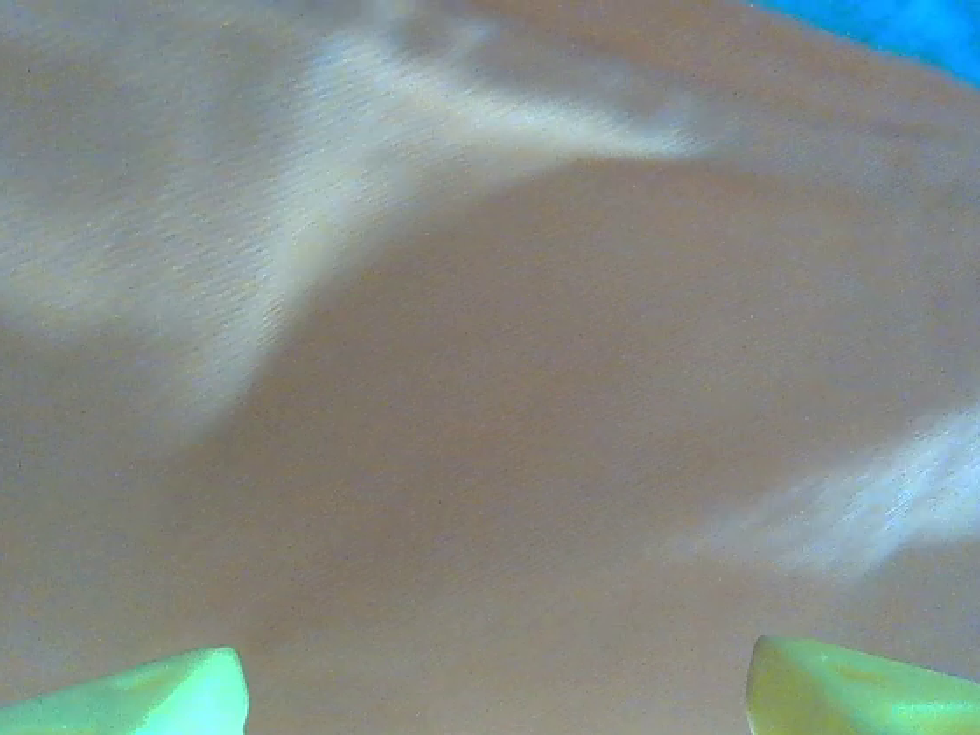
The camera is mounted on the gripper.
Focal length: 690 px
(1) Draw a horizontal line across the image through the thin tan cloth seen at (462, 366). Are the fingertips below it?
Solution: yes
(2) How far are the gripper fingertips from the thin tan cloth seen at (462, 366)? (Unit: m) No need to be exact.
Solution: 0.08
